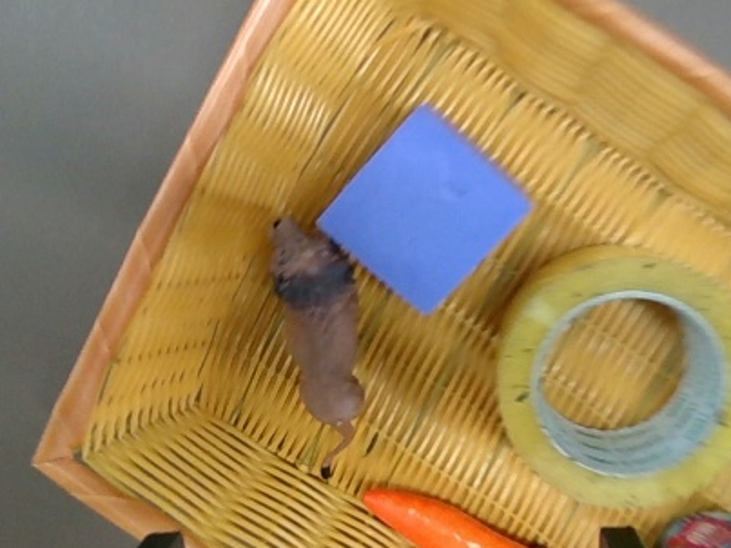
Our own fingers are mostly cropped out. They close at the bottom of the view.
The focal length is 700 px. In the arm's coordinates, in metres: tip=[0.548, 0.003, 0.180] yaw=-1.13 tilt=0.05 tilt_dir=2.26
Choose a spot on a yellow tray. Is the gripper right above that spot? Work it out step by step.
Yellow tray: pixel (403, 0)
Going straight down, the gripper lands at: (434, 357)
Error right in the picture ≈ -0.010 m
Error up in the picture ≈ 0.164 m
Picture right, in the arm's axes = (cos(yaw), sin(yaw)) = (cos(-1.13), sin(-1.13)) = (0.427, -0.904)
Picture up, in the arm's axes = (-sin(yaw), cos(yaw)) = (0.904, 0.427)
Move = error right × picture right + error up × picture up = -0.010 × (0.427, -0.904) + 0.164 × (0.904, 0.427) = (0.144, 0.079) m
New position = tip + move = (0.548, 0.003) + (0.144, 0.079) = (0.692, 0.082) m
Distance to move = √(0.144² + 0.079²) = 0.164 m
Lined up (within 0.02 m)? 0.164 ≥ 0.02, so no
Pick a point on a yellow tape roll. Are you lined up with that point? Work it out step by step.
Yellow tape roll: pixel (652, 461)
Going straight down, the gripper lands at: (434, 357)
Error right in the picture ≈ 0.097 m
Error up in the picture ≈ -0.039 m
Picture right, in the arm's axes = (cos(yaw), sin(yaw)) = (cos(-1.13), sin(-1.13)) = (0.427, -0.904)
Picture up, in the arm's axes = (-sin(yaw), cos(yaw)) = (0.904, 0.427)
Move = error right × picture right + error up × picture up = 0.097 × (0.427, -0.904) + (-0.039) × (0.904, 0.427) = (0.006, -0.104) m
New position = tip + move = (0.548, 0.003) + (0.006, -0.104) = (0.554, -0.101) m
Distance to move = √(0.006² + (-0.104)²) = 0.104 m
Lined up (within 0.02 m)? 0.104 ≥ 0.02, so no
